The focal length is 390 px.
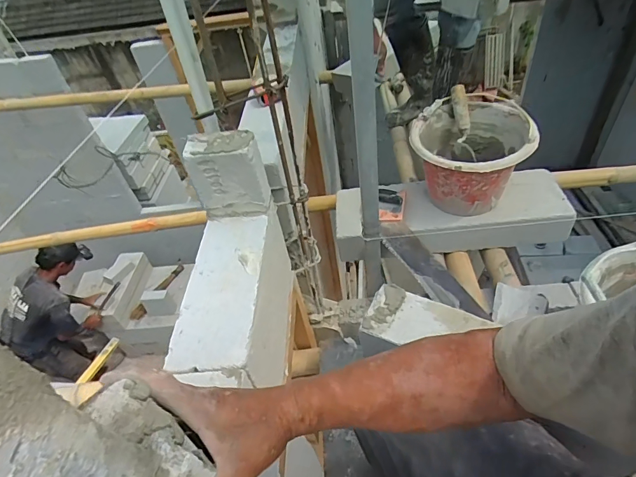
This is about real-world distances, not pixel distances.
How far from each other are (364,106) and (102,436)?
0.610 meters

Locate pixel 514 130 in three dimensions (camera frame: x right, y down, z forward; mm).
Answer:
(507, -279, 968)

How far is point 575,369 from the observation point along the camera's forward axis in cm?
26.6

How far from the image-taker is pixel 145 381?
305 mm

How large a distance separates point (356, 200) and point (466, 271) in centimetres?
34.9

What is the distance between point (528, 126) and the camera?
0.881 m

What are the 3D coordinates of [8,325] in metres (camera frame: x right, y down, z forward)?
(-1.792, 0.508, 2.348)

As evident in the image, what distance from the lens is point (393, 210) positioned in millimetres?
1014

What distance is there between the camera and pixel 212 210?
62.7cm

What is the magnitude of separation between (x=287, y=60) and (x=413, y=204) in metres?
0.568

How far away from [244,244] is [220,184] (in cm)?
9.8

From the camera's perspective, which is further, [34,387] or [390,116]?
[390,116]

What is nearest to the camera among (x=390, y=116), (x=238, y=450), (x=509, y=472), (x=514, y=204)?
(x=238, y=450)

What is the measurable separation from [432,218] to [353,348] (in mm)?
409

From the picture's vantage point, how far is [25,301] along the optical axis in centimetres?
240.2

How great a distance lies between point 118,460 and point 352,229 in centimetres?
81.7

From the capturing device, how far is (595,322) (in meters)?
0.269

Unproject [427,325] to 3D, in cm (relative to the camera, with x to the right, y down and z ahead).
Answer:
(17.2, 13.5, 59.6)

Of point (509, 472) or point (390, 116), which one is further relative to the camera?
point (390, 116)

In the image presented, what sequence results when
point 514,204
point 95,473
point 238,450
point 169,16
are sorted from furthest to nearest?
point 514,204 → point 169,16 → point 238,450 → point 95,473

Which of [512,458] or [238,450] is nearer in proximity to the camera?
[238,450]

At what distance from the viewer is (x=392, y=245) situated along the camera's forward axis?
0.920 m

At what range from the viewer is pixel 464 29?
1069 mm
